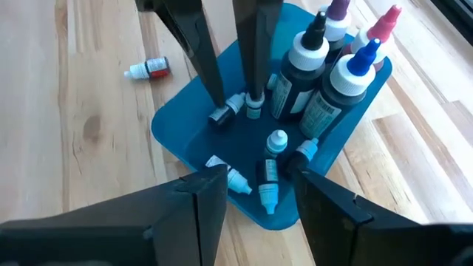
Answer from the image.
- How far is the teal box at <192, 140> displaced sideways from the gripper fingers? No need to be exact. Don't use digits.
- six centimetres left
- What lateral correction lines the TCP up with the tiny bottle at <233, 103>? No need to be exact. Don't use digits.
- two centimetres left
- if the hand moves 30 centimetres straight ahead, does it still fall short of the tiny bottle at <233, 103>
- no
- Report the distance the teal box at <192, 140> lies ahead of the fingertips along the gripper's heading. No need to be exact. Don't use digits.
- thirteen centimetres
